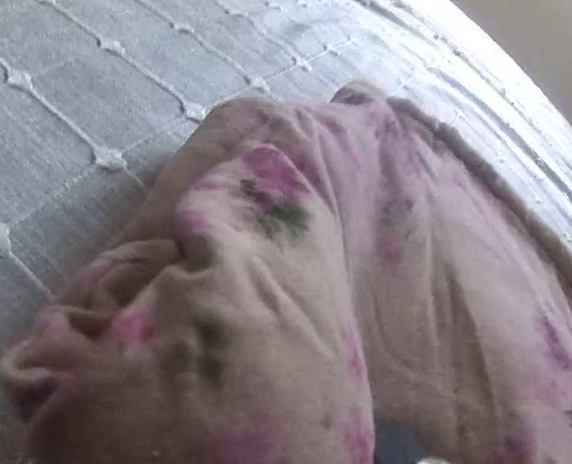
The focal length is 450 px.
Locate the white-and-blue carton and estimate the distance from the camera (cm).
not in this picture

